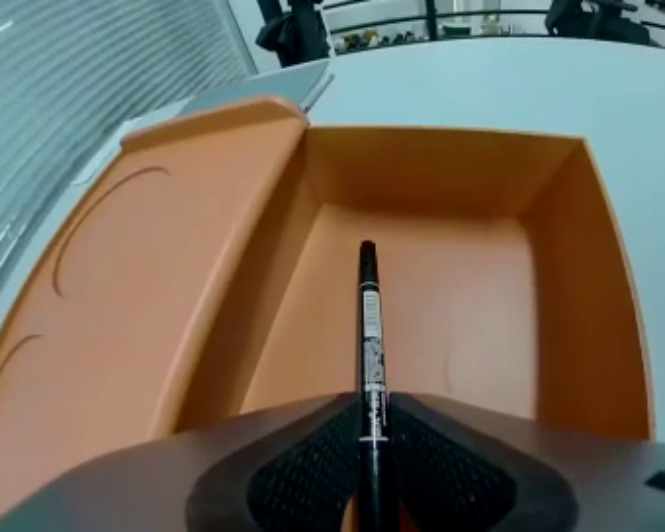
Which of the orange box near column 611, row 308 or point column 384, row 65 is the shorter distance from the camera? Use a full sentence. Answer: Weighing the orange box near column 611, row 308 against point column 384, row 65 for camera distance, the nearer is the orange box near column 611, row 308.
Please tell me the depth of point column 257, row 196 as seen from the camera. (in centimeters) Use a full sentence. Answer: Seen from the camera, point column 257, row 196 lies at a depth of 11.3 centimeters.
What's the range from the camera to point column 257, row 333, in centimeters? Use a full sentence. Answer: The range from the camera to point column 257, row 333 is 13.3 centimeters.
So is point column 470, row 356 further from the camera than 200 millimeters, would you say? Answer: No.
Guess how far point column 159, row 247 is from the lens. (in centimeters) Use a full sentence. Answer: Relative to the camera, point column 159, row 247 sits at a depth of 11.3 centimeters.
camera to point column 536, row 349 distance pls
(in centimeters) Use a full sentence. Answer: The estimated depth of point column 536, row 349 from the camera is 10.7 centimeters.
